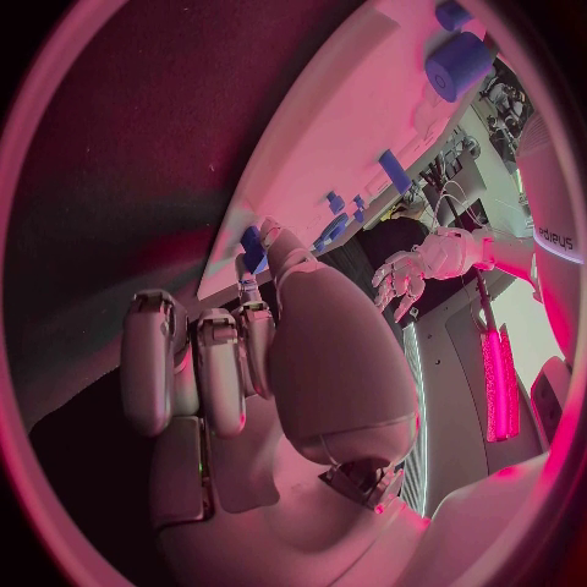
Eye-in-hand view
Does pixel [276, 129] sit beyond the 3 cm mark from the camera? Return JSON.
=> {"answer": true}
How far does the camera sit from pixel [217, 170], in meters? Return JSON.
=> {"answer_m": 0.069}
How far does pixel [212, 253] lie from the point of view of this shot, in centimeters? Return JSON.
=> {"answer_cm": 11.8}
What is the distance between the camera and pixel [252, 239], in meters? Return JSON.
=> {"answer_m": 0.120}
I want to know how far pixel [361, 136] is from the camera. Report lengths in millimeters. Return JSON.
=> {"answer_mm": 81}
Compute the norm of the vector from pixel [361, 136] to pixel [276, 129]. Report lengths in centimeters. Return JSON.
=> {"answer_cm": 5.8}
